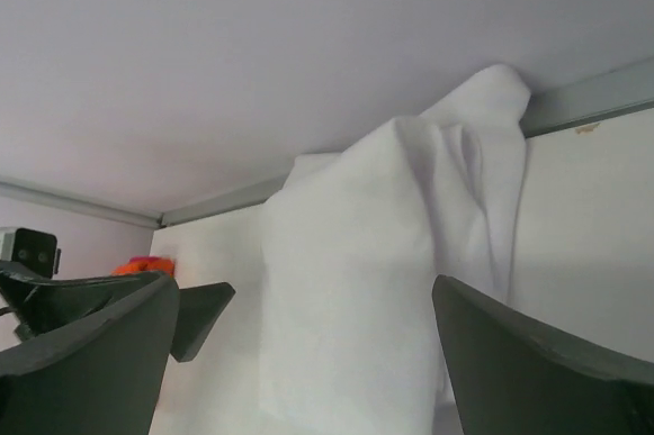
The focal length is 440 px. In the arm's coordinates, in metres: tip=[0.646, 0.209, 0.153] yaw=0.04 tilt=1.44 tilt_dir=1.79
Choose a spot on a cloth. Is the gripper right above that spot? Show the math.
Cloth: pixel (413, 206)
Where the gripper would land: (509, 344)
Offset right in the image: about -0.008 m
Offset up in the image: about 0.065 m
Image right, in the arm's axes = (cos(yaw), sin(yaw)) = (cos(0.04), sin(0.04)) = (0.999, 0.040)
Image up, in the arm's axes = (-sin(yaw), cos(yaw)) = (-0.040, 0.999)
Move = offset right * image right + offset up * image up = -0.008 * (0.999, 0.040) + 0.065 * (-0.040, 0.999) = (-0.011, 0.065) m
Target = tip + move = (0.646, 0.209) + (-0.011, 0.065) = (0.635, 0.274) m
Length of the move = sqrt((-0.011)^2 + 0.065^2) = 0.066 m
Lined up (within 0.02 m)? 0.066 >= 0.02, so no
